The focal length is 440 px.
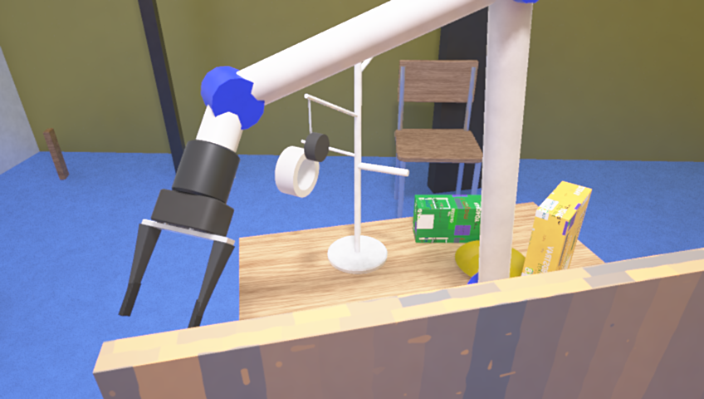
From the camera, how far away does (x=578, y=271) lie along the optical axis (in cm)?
27.6

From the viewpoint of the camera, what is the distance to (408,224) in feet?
3.87

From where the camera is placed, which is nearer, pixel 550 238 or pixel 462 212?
pixel 550 238

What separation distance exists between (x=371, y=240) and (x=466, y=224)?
0.23 m

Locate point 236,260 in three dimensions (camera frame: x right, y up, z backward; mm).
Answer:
(-586, -309, -2237)

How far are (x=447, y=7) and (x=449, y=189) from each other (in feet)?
7.99

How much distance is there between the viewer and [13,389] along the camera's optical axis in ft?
5.18

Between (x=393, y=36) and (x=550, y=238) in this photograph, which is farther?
(x=550, y=238)

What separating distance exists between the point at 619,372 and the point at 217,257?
379mm

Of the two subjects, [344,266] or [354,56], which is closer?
[354,56]

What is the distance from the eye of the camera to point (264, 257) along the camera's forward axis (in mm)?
1052

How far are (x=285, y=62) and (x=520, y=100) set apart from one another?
29.3 cm

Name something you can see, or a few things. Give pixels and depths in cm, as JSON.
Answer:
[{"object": "cap", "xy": [316, 147], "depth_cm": 72.3}, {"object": "box", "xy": [447, 219], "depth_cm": 106.6}]

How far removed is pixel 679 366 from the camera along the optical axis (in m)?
0.33

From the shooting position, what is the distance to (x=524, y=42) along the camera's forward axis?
515 mm

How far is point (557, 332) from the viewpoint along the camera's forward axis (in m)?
0.27

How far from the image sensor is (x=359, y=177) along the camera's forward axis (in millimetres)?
948

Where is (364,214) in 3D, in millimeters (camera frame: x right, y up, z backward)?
(76, -91, -2623)
